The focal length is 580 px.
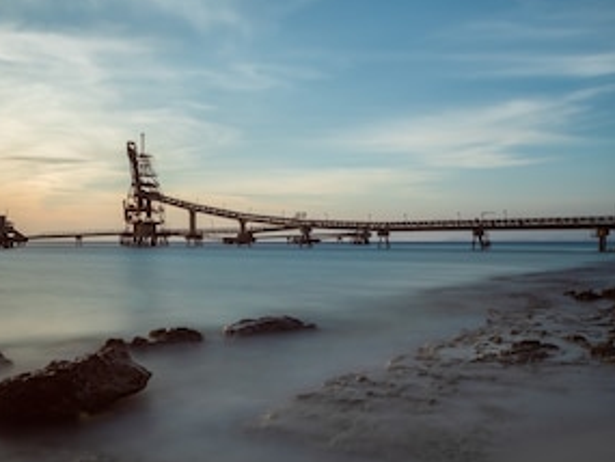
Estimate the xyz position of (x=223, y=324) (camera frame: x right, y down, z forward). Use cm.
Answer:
(-227, 261, 1540)

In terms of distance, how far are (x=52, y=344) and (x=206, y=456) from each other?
8.50 meters

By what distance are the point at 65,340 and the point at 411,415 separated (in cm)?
944

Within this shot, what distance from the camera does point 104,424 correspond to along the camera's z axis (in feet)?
20.6

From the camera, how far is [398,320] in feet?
51.7

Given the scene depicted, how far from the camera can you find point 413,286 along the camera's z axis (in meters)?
28.8

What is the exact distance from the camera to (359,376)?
8.40 metres

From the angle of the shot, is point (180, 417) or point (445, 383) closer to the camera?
point (180, 417)

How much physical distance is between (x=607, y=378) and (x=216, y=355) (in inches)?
251

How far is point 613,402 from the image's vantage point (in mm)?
6390

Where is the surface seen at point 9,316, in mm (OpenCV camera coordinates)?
(-8954, 2646, 17151)

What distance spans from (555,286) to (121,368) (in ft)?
78.5

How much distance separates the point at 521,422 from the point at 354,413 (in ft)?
5.77

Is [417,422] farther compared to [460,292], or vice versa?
[460,292]

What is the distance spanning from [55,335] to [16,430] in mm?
8152

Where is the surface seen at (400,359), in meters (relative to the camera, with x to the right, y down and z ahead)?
(1.60, 2.26, 9.82)

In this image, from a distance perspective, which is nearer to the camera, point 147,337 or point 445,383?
point 445,383

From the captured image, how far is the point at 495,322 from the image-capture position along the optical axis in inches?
561

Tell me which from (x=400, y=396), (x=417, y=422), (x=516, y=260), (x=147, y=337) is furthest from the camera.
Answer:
(x=516, y=260)

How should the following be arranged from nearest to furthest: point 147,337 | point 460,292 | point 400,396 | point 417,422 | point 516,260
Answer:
point 417,422 < point 400,396 < point 147,337 < point 460,292 < point 516,260

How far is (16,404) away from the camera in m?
6.28

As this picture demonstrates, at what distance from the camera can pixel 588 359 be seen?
29.0 feet

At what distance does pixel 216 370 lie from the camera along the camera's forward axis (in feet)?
30.1
